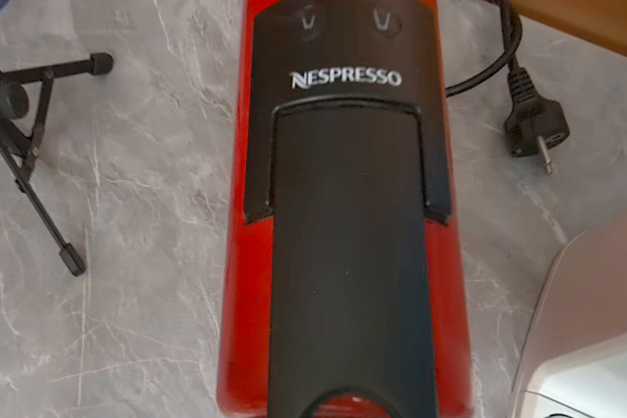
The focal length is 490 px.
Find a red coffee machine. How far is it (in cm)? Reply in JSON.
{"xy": [344, 328], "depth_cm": 12.3}
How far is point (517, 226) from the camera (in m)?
0.343
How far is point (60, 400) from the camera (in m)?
0.330
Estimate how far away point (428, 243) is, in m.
0.141
